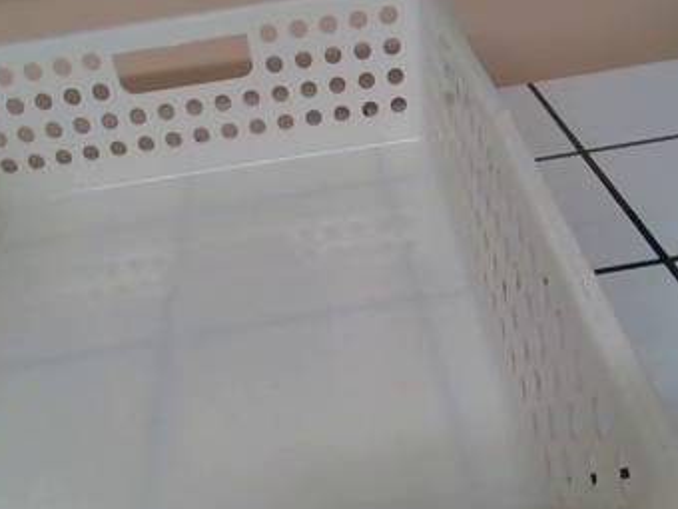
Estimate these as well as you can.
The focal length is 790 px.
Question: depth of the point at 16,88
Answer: 40.3 centimeters from the camera.

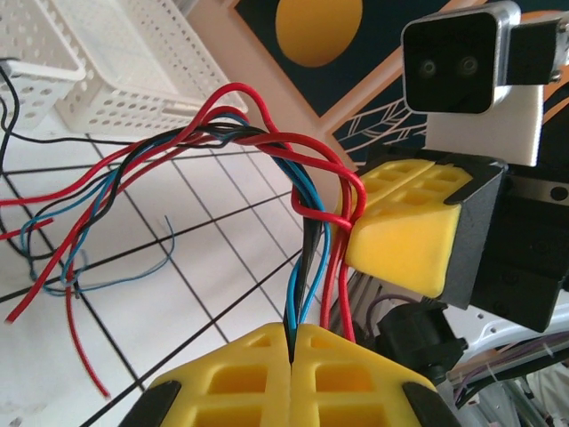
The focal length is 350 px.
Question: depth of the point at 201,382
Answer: 6.4 centimeters from the camera.

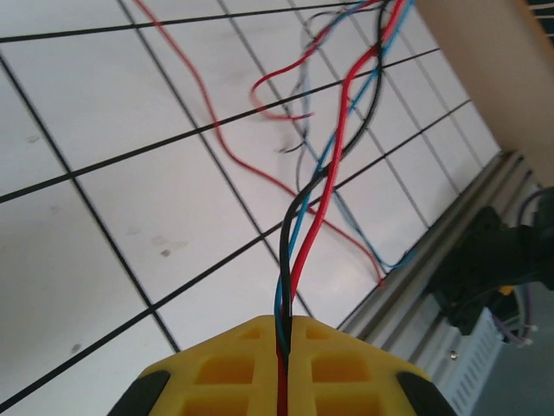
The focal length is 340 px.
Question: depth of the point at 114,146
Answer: 23.8 centimeters from the camera.

